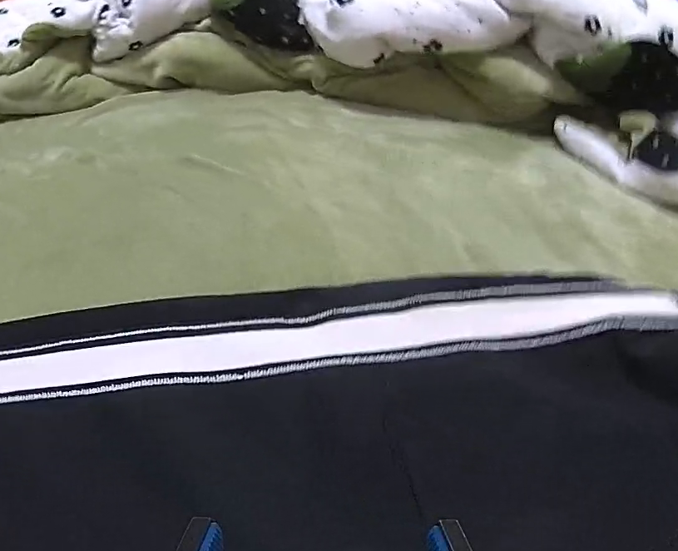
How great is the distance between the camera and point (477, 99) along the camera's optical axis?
2.317ft

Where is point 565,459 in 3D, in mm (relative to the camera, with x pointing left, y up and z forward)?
(-130, -97, 256)

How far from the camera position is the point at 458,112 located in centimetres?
72.0

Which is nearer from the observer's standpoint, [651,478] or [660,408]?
[651,478]

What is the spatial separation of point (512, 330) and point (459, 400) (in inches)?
2.79

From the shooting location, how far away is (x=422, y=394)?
0.958 feet

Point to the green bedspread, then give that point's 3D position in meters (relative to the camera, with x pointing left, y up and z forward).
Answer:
(232, 201), at (0.101, 0.073, 0.485)

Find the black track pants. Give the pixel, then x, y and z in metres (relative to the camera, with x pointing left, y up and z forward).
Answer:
(232, 468), at (0.057, -0.100, 0.253)

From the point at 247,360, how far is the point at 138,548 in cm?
13.2

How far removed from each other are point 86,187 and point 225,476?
39.9 centimetres

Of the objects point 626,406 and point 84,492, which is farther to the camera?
point 626,406

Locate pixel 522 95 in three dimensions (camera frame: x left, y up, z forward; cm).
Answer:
(-25.4, 26.8, 66.9)

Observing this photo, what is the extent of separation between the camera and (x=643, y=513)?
8.93 inches

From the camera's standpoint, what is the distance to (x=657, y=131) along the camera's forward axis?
58.3cm

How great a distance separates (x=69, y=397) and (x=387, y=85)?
0.612 meters

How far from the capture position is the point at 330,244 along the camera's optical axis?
1.431 ft

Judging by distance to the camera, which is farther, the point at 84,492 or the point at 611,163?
the point at 611,163

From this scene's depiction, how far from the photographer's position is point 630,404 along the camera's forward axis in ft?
0.924

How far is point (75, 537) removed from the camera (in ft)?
0.693
